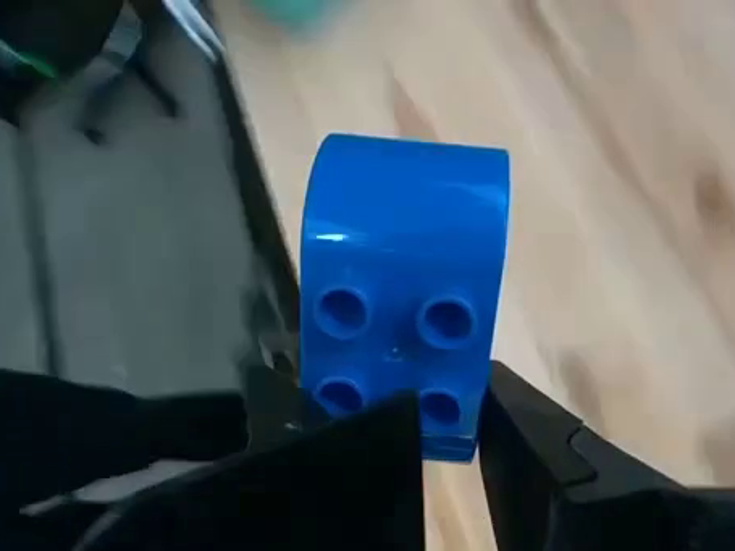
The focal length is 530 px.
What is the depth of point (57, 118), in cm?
188.8
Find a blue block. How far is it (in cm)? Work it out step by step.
Location: (404, 283)
Edge pixels: (298, 288), (496, 307)
Apparent size = sqrt((496 - 298)^2 + (307 - 288)^2) = 199 px
Real size ≈ 3.1 cm
Depth = focal length * real size / apparent size = 530 * 3.1 / 199 = 8.3 cm
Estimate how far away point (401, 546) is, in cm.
7.1
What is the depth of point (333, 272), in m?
0.081
